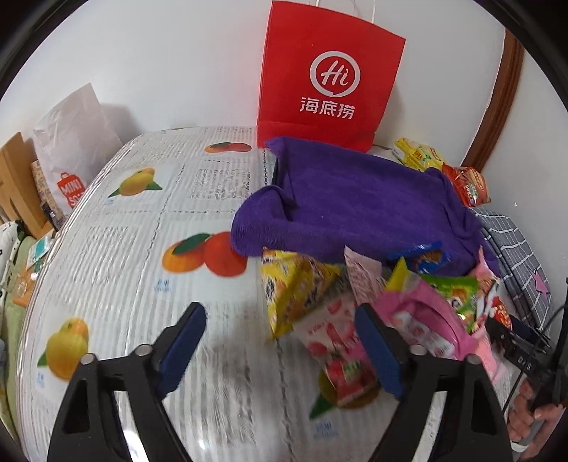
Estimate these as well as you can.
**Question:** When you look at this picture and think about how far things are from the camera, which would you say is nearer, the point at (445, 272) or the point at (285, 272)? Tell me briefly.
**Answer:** The point at (285, 272), I think.

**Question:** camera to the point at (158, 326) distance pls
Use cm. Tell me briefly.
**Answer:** I'd say 14.4 cm.

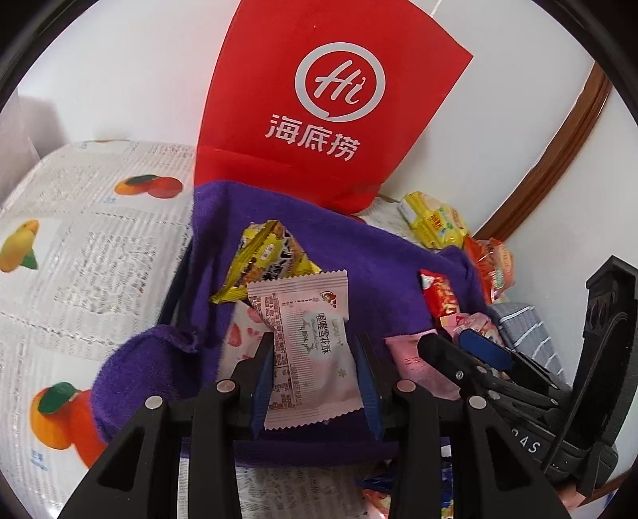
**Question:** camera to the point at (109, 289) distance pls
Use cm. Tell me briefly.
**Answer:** I'd say 12.9 cm.

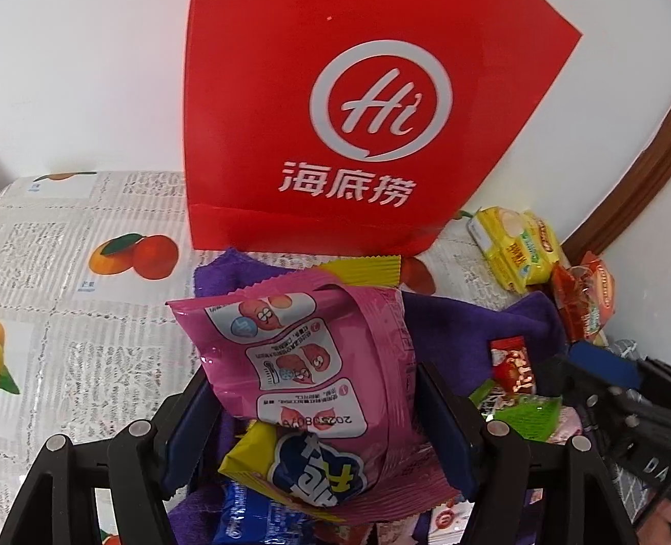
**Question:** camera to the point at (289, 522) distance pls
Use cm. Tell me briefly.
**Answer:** I'd say 11.9 cm.

